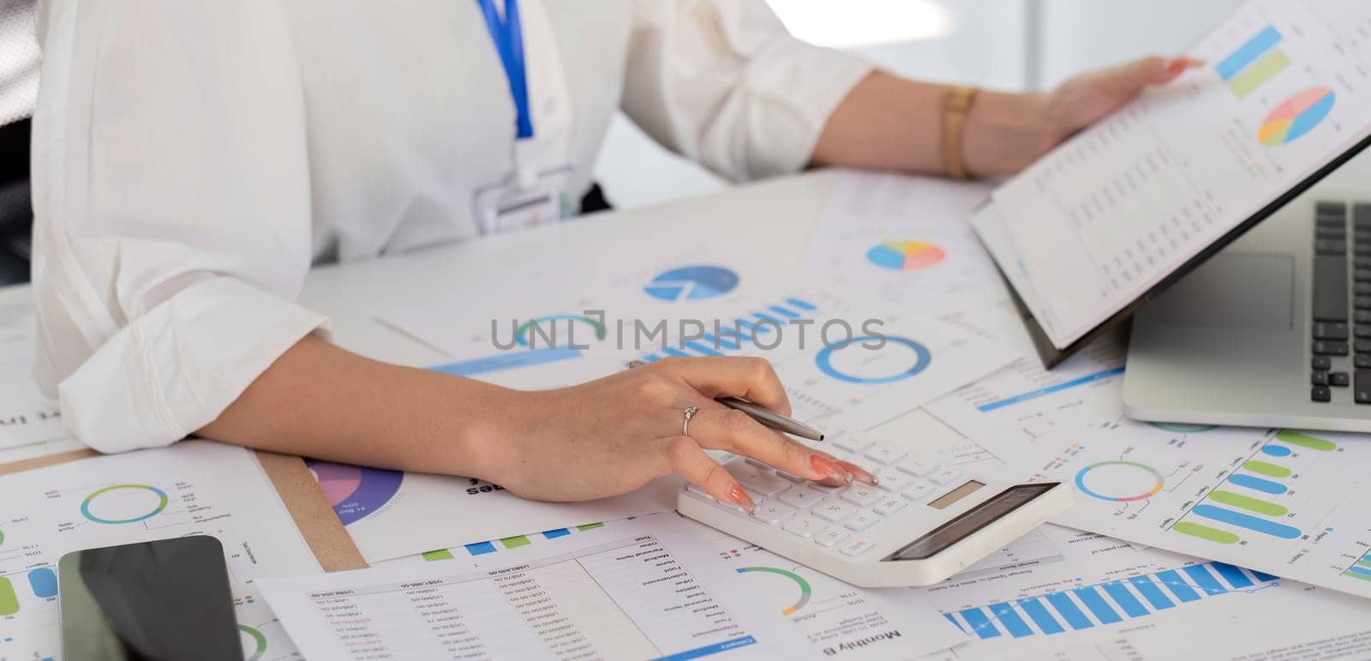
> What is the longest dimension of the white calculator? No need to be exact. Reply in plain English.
The longest visible dimension of the white calculator is 17 cm.
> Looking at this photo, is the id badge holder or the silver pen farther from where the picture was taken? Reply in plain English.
Of the id badge holder and the silver pen, the one sitting further away is the id badge holder.
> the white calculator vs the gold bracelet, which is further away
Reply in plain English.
Of the white calculator and the gold bracelet, the one with the larger depth is the gold bracelet.
